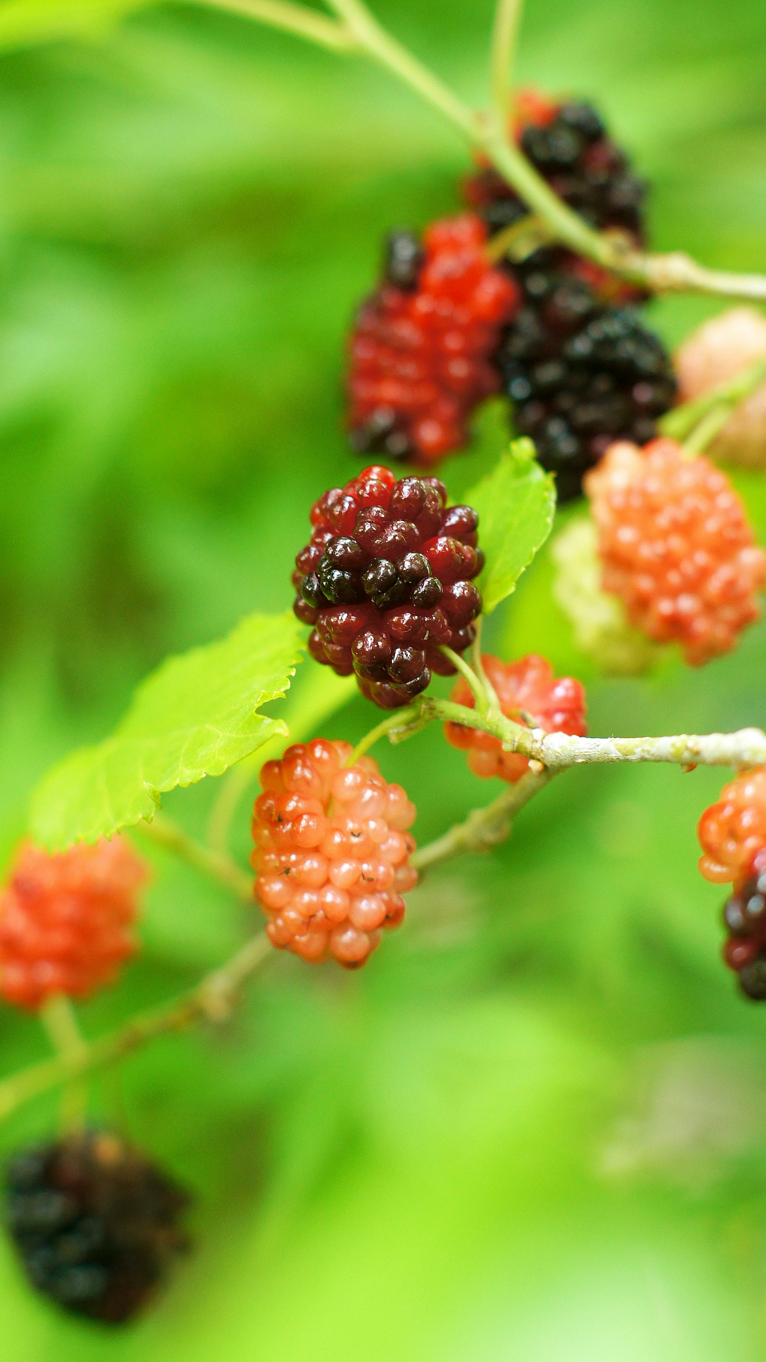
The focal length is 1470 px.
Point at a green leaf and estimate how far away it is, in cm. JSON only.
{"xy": [172, 734], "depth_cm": 10.7}
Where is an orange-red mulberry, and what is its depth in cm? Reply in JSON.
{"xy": [330, 853], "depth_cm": 10.0}
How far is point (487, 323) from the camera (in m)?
0.14
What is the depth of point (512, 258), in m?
0.14
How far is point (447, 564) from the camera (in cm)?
10.0
